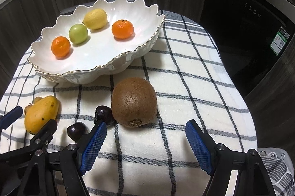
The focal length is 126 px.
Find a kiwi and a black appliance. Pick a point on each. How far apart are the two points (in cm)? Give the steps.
Kiwi: at (134, 102), depth ≈ 13.1 cm
Black appliance: at (246, 29), depth ≈ 33.1 cm
Gap across the image ≈ 46.9 cm
Depth gap = 33.1 - 13.1 = 20.0 cm
Distance = sqrt(gap across the image^2 + depth gap^2) = sqrt(46.9^2 + 20.0^2) = 51.0 cm
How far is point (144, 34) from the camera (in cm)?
24.2
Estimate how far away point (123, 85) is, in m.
0.14
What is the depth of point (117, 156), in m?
0.14
